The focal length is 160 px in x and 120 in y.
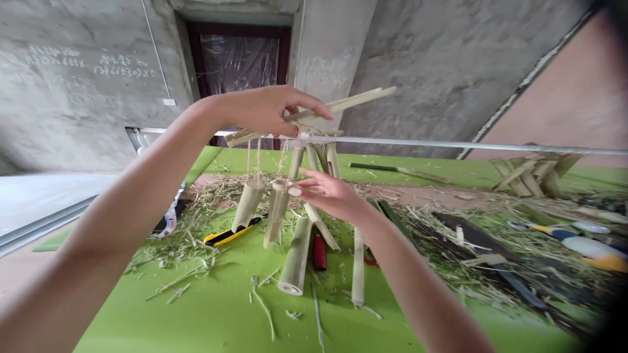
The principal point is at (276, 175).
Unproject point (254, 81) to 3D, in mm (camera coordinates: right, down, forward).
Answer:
(-244, -1383, 1722)

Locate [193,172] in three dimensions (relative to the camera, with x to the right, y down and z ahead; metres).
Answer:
(-0.428, -0.025, 0.806)

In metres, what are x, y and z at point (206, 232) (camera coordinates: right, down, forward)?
(-0.182, 0.198, 0.410)

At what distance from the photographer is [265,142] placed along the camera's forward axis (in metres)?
2.149

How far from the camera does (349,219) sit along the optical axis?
0.660 feet

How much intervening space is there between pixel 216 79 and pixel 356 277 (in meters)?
2.324

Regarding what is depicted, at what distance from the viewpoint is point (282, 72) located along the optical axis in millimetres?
1681

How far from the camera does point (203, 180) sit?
0.717 meters

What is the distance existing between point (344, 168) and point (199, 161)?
2.983 ft

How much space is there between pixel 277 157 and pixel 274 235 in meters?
0.789

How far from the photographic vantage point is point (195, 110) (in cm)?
14.1

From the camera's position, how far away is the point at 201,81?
1697mm

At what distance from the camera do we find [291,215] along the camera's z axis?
486 mm

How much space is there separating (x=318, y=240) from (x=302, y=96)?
39.6cm

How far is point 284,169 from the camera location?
0.831 meters

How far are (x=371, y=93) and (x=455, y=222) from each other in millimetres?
635

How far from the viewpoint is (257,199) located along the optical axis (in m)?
0.282
